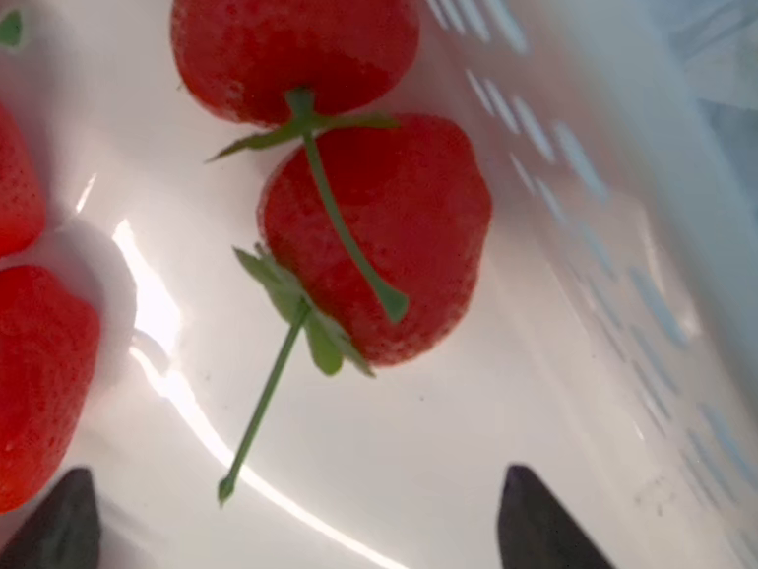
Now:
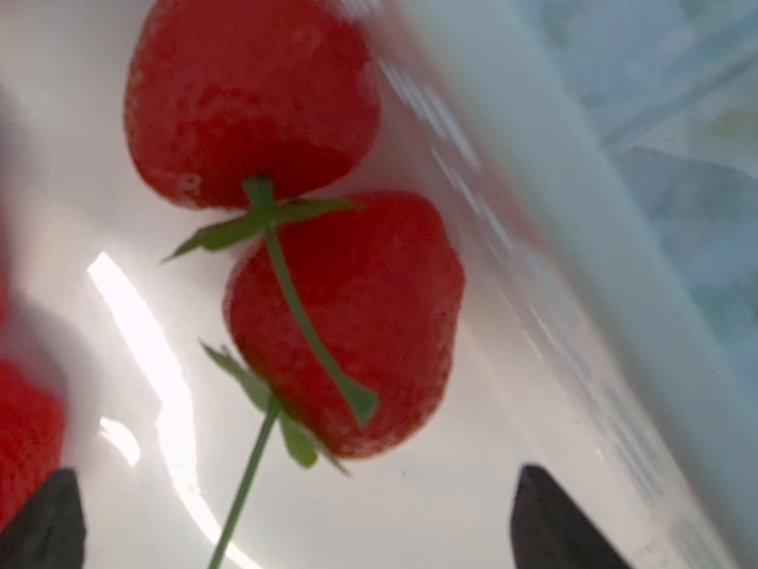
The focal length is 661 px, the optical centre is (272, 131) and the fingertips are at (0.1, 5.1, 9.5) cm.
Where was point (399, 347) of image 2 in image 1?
[427, 254]
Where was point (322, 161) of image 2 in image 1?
[361, 78]
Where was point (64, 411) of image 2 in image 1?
[99, 322]
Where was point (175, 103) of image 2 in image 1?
[224, 8]
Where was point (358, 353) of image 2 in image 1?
[389, 253]
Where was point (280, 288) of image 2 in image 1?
[316, 190]
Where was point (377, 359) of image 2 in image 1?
[406, 262]
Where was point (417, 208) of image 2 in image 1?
[448, 131]
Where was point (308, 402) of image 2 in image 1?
[338, 297]
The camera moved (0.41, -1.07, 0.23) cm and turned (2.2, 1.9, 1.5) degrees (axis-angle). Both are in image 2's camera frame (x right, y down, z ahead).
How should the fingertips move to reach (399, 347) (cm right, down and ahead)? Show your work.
Same point in image 1: (427, 254)
Lens distortion: small, but non-square pixels can throw off triangulation
Estimated depth ≈ 10.4 cm
Right of the camera ≈ 2.0 cm
Down from the camera ≈ 3.2 cm
From the fingertips = (right, down, depth) − fingertips = (2.0, 3.2, 10.4) − (0.1, 5.1, 9.5) = (1.9, -1.9, 0.9) cm
Between the fingers? no
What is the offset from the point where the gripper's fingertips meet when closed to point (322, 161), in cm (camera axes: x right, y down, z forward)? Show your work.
Same point in image 1: (361, 78)
Lens distortion: small, but non-square pixels can throw off triangulation
Estimated depth ≈ 10.5 cm
Right of the camera = (x − centre x) × depth / focal length = (322 − 272) × 10.5 / 661 = 0.8 cm
Down from the camera = (y − centre y) × depth / focal length = (161 − 131) × 10.5 / 661 = 0.5 cm
From the fingertips = (right, down, depth) − fingertips = (0.8, 0.5, 10.5) − (0.1, 5.1, 9.5) = (0.7, -4.6, 1.0) cm
Between the fingers? no
